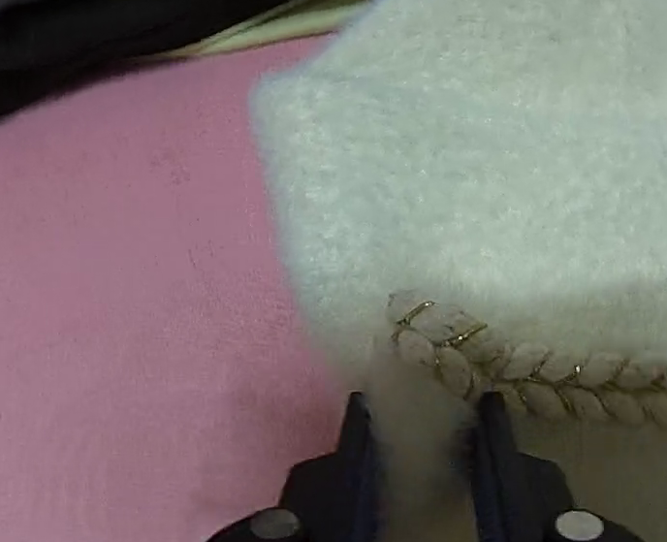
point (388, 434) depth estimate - 118 millimetres.
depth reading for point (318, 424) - 148 millimetres.
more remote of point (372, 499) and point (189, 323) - Point (189, 323).
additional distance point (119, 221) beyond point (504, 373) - 61 millimetres.
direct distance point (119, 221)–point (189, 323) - 43 millimetres.
